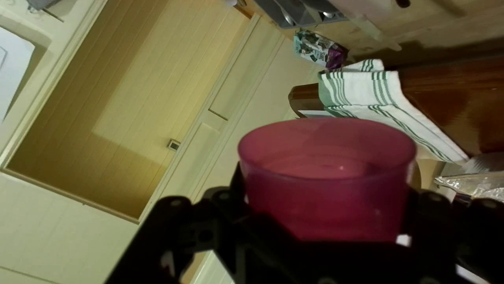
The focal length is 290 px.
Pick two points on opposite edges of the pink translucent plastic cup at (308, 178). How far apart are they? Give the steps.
Real span: about 7.0 cm
Edge pixels: (244, 177), (406, 180)
Span in pixels = sqrt((406 - 244)^2 + (180 - 177)^2) = 162 px
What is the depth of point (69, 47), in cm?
165.9
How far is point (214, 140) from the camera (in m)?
1.96
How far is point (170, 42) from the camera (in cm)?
266.5
